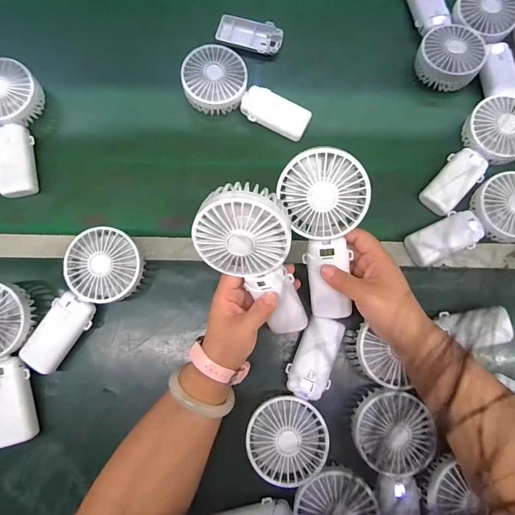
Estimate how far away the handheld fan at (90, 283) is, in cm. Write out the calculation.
Opposite edges: (18, 354), (133, 240)
Actual size ≈ 19.6 cm
Size in pixels = √((133 − 18)² + (354 − 240)²) = 162 px
Focal length ≈ 370 px
Depth = focal length × actual size / size in pixels = 370 × 19.6 / 162 = 44.8 cm
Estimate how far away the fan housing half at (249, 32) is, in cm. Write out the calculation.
Opposite edges: (218, 24), (282, 43)
Actual size ≈ 10.0 cm
Size in pixels = √((282 − 218)² + (43 − 24)²) = 67 px
Depth = focal length × actual size / size in pixels = 370 × 10.0 / 67 = 55.2 cm
